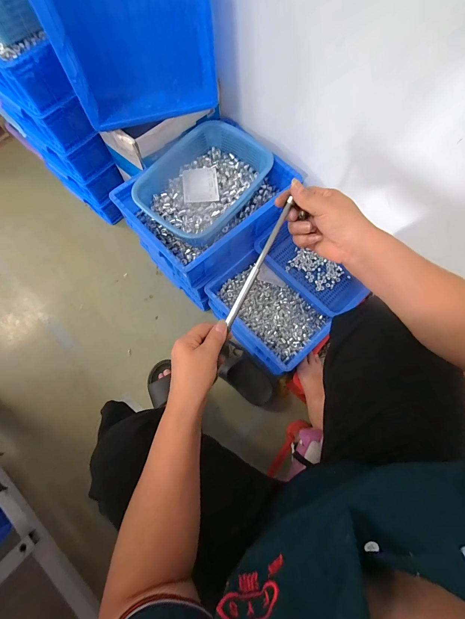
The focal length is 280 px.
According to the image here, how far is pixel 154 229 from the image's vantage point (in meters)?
0.758

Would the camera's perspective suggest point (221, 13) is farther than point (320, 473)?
Yes

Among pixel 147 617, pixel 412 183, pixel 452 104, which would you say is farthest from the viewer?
pixel 412 183

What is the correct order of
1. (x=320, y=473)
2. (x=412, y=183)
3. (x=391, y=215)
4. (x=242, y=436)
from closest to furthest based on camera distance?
(x=320, y=473)
(x=412, y=183)
(x=391, y=215)
(x=242, y=436)

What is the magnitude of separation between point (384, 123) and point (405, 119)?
3.7 centimetres

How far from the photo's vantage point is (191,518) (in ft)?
1.050

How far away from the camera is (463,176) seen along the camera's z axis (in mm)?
511

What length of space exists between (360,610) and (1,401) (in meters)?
1.003

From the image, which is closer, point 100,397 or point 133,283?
point 100,397

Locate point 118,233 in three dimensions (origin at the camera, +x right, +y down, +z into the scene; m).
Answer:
(-0.416, -0.279, 1.021)

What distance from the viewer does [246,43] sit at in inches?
24.23

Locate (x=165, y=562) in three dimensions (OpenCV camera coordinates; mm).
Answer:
(-67, 255, 282)

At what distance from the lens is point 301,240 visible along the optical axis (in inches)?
15.33

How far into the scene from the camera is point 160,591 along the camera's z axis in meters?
0.269

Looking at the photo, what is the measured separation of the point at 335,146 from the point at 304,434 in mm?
661

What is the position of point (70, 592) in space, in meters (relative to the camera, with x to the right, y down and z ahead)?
(-0.345, 0.603, 0.595)

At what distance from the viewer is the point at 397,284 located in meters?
0.326

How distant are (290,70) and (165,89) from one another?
301 mm

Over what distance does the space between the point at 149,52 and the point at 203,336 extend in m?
0.681

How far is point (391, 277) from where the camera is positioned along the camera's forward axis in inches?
12.85

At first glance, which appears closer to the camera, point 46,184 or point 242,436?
point 242,436

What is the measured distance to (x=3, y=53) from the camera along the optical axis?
0.593m

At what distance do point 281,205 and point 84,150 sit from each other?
69.2 cm
